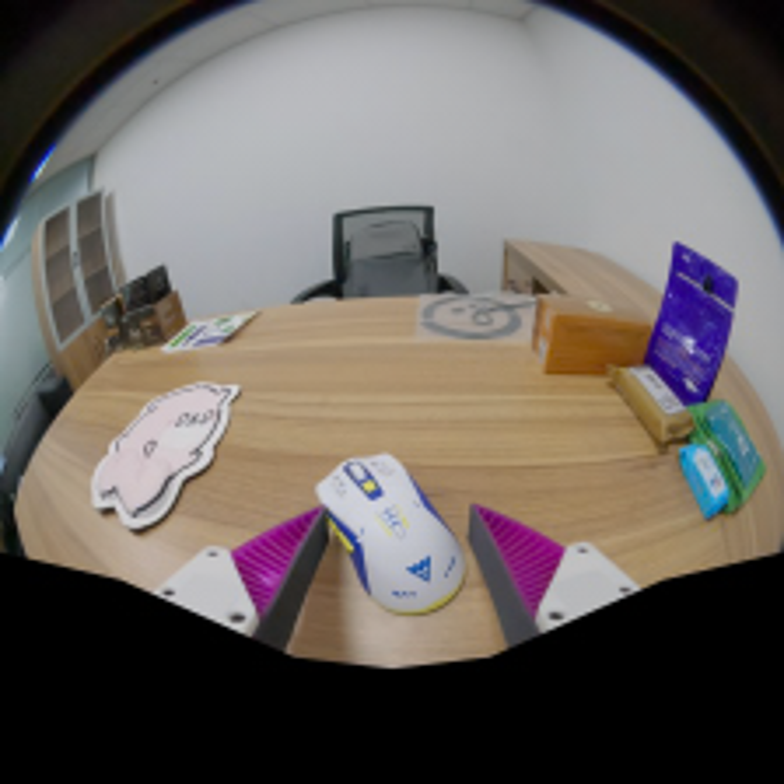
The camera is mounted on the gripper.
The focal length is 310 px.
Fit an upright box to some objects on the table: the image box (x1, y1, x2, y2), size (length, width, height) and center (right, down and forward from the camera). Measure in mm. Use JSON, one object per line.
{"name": "white computer mouse", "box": [315, 455, 466, 612], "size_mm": [107, 59, 36], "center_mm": [-1, 87, 173]}

